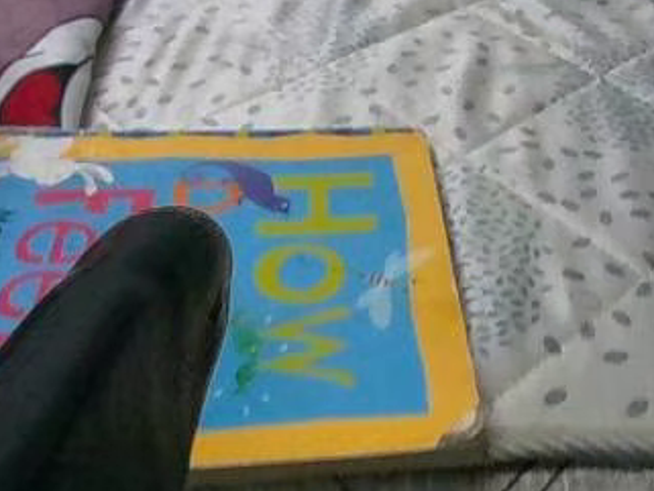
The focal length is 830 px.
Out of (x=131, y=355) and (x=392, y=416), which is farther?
(x=392, y=416)

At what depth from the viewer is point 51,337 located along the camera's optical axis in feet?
0.242

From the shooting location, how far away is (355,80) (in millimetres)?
412

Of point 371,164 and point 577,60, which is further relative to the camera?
point 577,60

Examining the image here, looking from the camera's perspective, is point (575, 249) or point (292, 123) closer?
point (575, 249)

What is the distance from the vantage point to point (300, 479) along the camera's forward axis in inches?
10.24

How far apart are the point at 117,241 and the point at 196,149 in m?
0.275

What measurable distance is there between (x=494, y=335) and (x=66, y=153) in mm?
193

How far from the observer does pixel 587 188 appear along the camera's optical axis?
34.4 centimetres

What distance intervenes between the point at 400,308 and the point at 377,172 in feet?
0.261

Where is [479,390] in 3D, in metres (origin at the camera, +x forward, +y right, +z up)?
(0.274, 0.051, -0.048)

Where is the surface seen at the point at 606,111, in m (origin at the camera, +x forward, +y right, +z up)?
(0.385, 0.134, 0.065)

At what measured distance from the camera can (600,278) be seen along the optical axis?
1.008 ft

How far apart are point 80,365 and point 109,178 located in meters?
0.288

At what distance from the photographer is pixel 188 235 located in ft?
0.311

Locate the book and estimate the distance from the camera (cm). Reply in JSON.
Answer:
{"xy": [316, 298], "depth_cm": 29.5}

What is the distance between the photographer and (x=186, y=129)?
39.2 centimetres

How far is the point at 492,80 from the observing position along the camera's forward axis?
1.334ft
